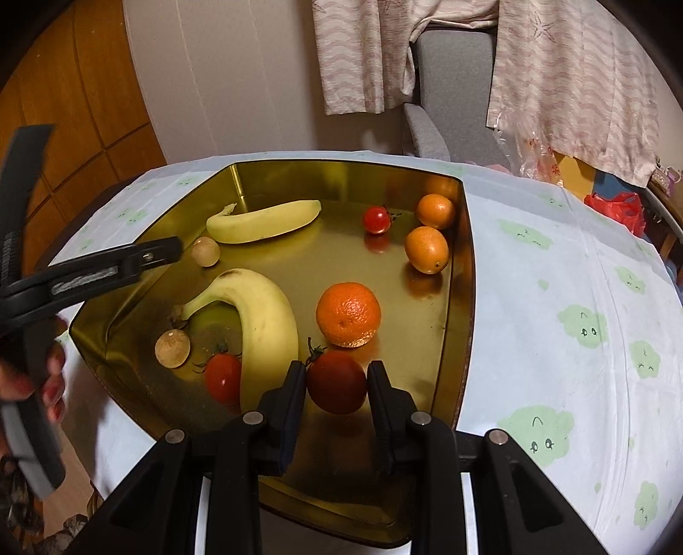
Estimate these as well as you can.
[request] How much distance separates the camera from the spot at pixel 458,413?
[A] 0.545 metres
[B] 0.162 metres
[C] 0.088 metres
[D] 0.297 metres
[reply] C
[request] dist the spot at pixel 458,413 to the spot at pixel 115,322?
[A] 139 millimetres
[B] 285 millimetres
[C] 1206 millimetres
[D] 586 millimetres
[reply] B
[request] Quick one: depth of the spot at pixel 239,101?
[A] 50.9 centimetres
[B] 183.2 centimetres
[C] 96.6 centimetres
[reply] C
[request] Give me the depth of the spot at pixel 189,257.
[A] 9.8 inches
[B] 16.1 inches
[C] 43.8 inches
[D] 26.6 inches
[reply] A
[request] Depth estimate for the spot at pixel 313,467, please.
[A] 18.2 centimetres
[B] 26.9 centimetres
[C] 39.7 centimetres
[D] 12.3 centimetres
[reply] D
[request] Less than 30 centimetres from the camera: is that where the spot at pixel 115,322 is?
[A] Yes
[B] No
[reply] A
